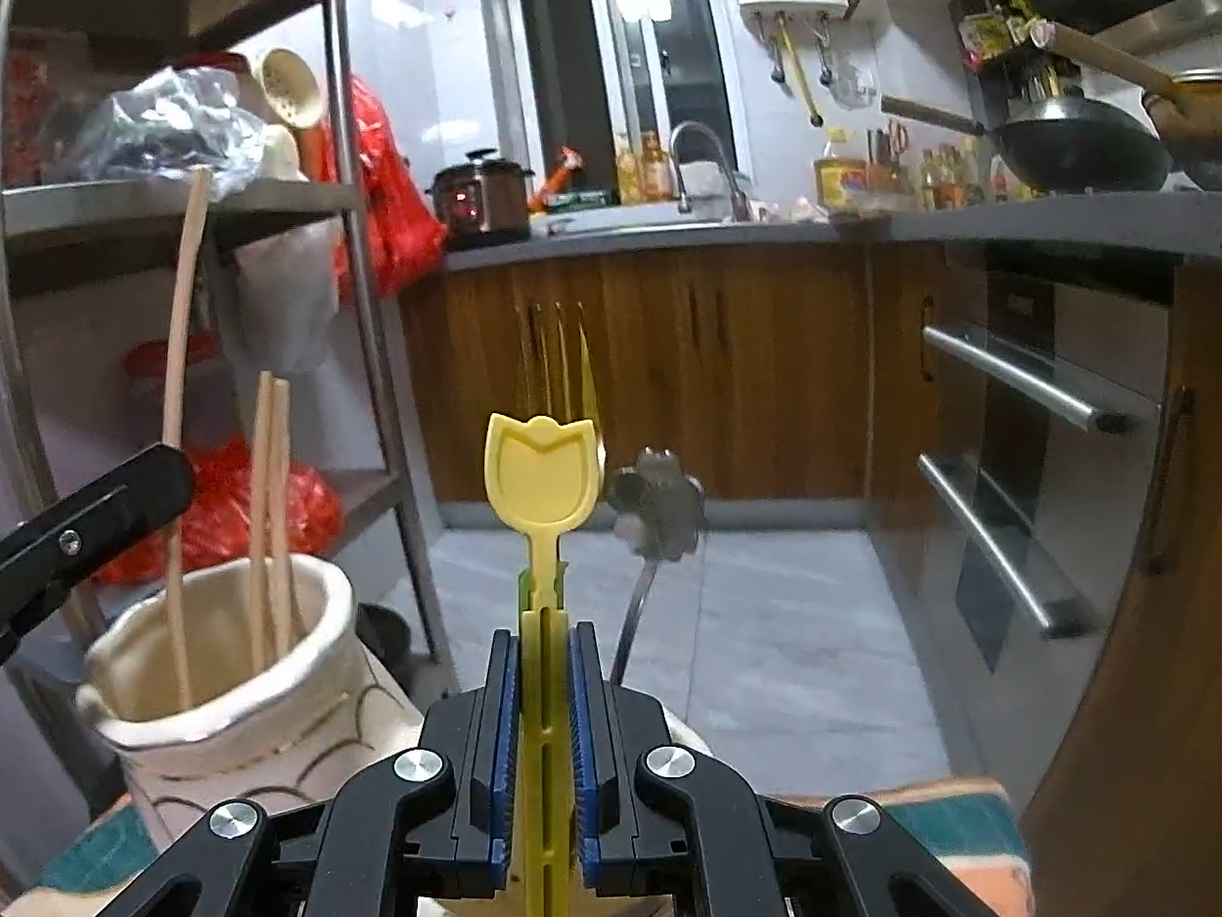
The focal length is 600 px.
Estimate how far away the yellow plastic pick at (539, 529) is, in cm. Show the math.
Actual span ~ 4.1 cm
Edge pixels: (535, 609), (545, 416)
Span in pixels = sqrt((545 - 535)**2 + (609 - 416)**2) = 193 px
Distance from the camera = focal length * actual span / span in pixels = 600 * 4.1 / 193 = 12.7 cm
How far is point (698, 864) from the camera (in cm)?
5.9
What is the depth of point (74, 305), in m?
0.639
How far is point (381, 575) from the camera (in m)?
1.497
